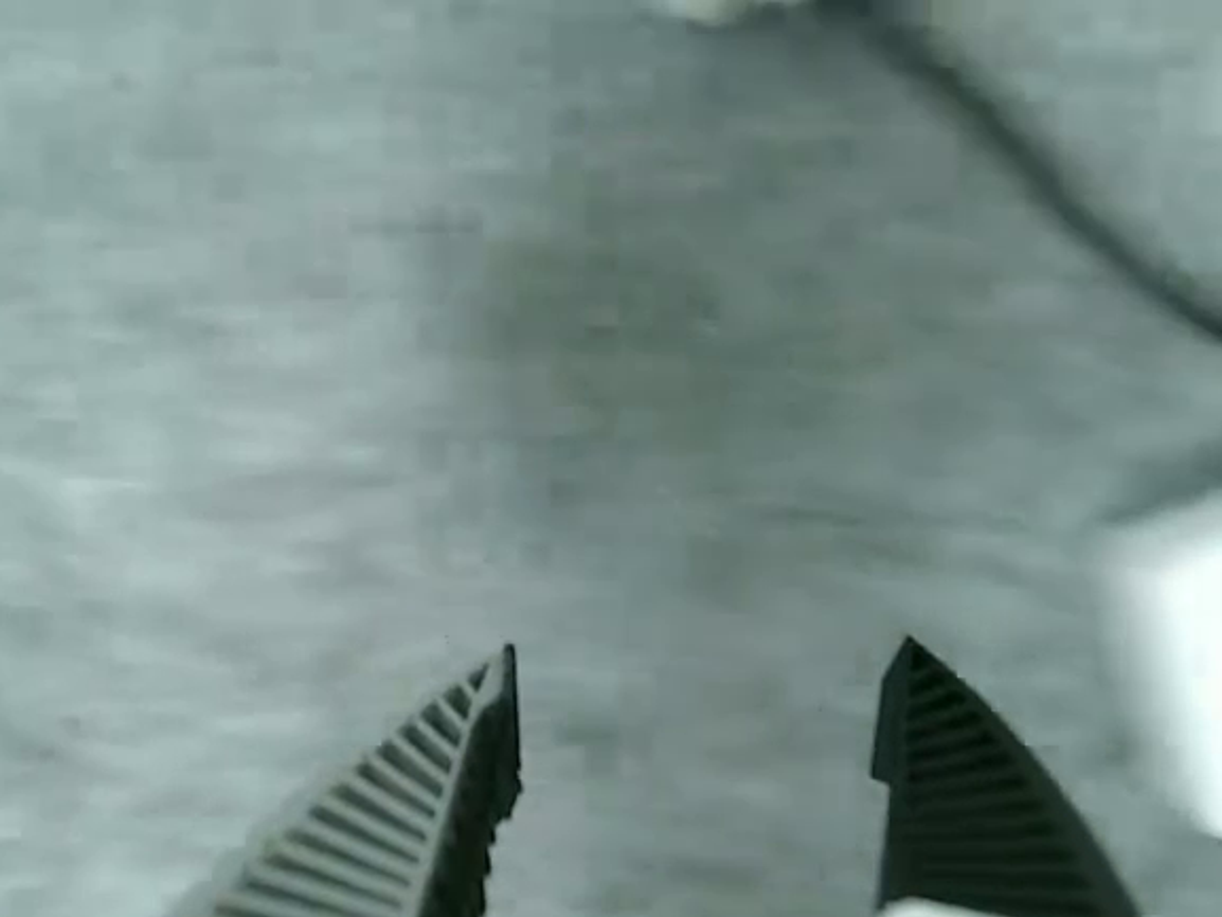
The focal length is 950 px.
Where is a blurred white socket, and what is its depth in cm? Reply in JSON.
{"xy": [1214, 657], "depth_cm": 14.9}
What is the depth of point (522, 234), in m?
0.144
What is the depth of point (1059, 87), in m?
0.142
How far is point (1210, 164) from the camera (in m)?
0.144
